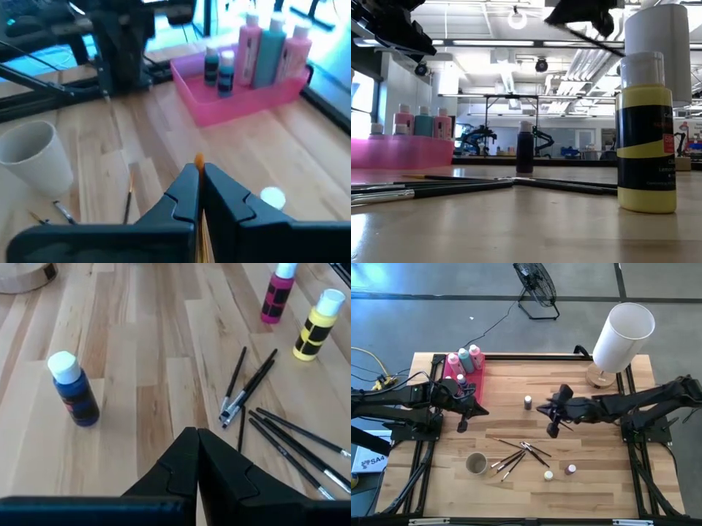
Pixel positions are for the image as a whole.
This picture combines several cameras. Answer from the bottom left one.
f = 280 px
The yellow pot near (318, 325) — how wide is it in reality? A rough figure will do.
3 cm
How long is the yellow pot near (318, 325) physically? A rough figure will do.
10 cm
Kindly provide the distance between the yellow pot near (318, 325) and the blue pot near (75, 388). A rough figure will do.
31 cm
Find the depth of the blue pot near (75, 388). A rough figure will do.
28 cm
